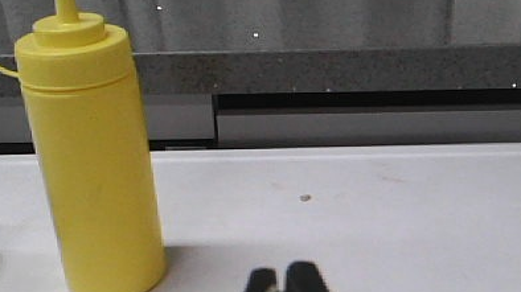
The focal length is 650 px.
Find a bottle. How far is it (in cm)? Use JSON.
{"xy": [80, 86], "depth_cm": 33.9}
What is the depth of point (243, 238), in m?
0.47
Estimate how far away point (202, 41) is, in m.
0.59
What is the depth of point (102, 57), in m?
0.34
